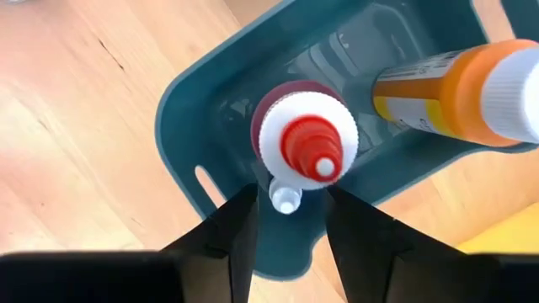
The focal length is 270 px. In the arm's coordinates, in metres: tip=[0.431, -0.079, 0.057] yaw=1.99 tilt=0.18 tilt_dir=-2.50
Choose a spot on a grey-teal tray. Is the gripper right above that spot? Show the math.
Grey-teal tray: pixel (202, 109)
Where the gripper would land: (289, 159)
Gap right in the image ≈ -0.049 m
Gap up in the image ≈ 0.033 m
Image right, in the arm's axes = (cos(yaw), sin(yaw)) = (cos(1.99), sin(1.99)) = (-0.407, 0.913)
Image up, in the arm's axes = (-sin(yaw), cos(yaw)) = (-0.913, -0.407)
Move = gap right · image right + gap up · image up = -0.049 · (-0.407, 0.913) + 0.033 · (-0.913, -0.407) = (-0.010, -0.058) m
Goal = tip + move = (0.431, -0.079) + (-0.010, -0.058) = (0.421, -0.137) m
Length of the move = √((-0.010)² + (-0.058)²) = 0.059 m
Lined up (within 0.02 m)? 0.059 ≥ 0.02, so no
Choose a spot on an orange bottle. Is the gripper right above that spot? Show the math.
Orange bottle: pixel (456, 93)
Where the gripper would land: (289, 159)
Gap right in the image ≈ 0.053 m
Gap up in the image ≈ 0.041 m
Image right, in the arm's axes = (cos(yaw), sin(yaw)) = (cos(1.99), sin(1.99)) = (-0.407, 0.913)
Image up, in the arm's axes = (-sin(yaw), cos(yaw)) = (-0.913, -0.407)
Move = gap right · image right + gap up · image up = 0.053 · (-0.407, 0.913) + 0.041 · (-0.913, -0.407) = (-0.059, 0.032) m
Goal = tip + move = (0.431, -0.079) + (-0.059, 0.032) = (0.372, -0.047) m
Length of the move = √((-0.059)² + 0.032²) = 0.067 m
Lined up (within 0.02 m)? 0.067 ≥ 0.02, so no
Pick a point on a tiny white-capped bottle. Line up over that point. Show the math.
Tiny white-capped bottle: pixel (285, 199)
Where the gripper would land: (289, 159)
Gap right in the image ≈ -0.004 m
Gap up in the image ≈ -0.009 m
Image right, in the arm's axes = (cos(yaw), sin(yaw)) = (cos(1.99), sin(1.99)) = (-0.407, 0.913)
Image up, in the arm's axes = (-sin(yaw), cos(yaw)) = (-0.913, -0.407)
Move = gap right · image right + gap up · image up = -0.004 · (-0.407, 0.913) + (-0.009) · (-0.913, -0.407) = (0.010, 0.000) m
Goal = tip + move = (0.431, -0.079) + (0.010, 0.000) = (0.441, -0.079) m
Length of the move = √(0.010² + 0.000²) = 0.010 m
Lined up before the move (within 0.02 m)? 0.010 < 0.02, so yes
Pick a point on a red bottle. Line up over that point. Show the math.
Red bottle: pixel (307, 138)
Where the gripper would land: (289, 159)
Gap right in the image ≈ 0.000 m
Gap up in the image ≈ 0.031 m
Image right, in the arm's axes = (cos(yaw), sin(yaw)) = (cos(1.99), sin(1.99)) = (-0.407, 0.913)
Image up, in the arm's axes = (-sin(yaw), cos(yaw)) = (-0.913, -0.407)
Move = gap right · image right + gap up · image up = 0.000 · (-0.407, 0.913) + 0.031 · (-0.913, -0.407) = (-0.028, -0.013) m
Goal = tip + move = (0.431, -0.079) + (-0.028, -0.013) = (0.403, -0.092) m
Length of the move = √((-0.028)² + (-0.013)²) = 0.031 m
Lined up before the move (within 0.02 m)? 0.031 ≥ 0.02, so no
